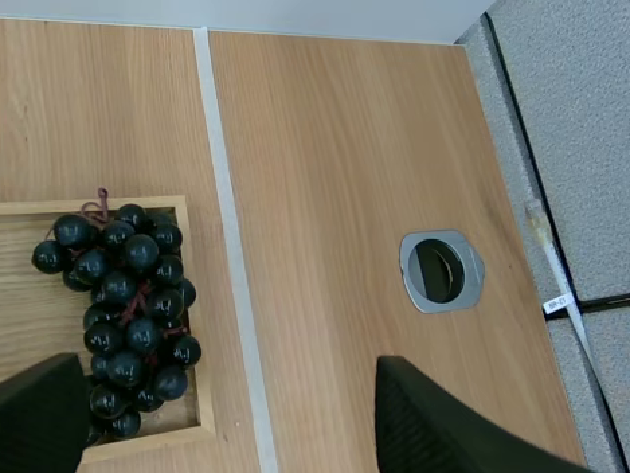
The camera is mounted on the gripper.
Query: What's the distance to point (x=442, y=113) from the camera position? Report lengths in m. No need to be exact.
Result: approximately 0.49 m
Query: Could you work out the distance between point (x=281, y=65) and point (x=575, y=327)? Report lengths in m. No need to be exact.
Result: approximately 0.33 m
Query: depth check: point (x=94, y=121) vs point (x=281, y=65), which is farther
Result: point (x=281, y=65)
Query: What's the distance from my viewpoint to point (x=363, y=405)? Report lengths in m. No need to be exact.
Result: approximately 0.38 m
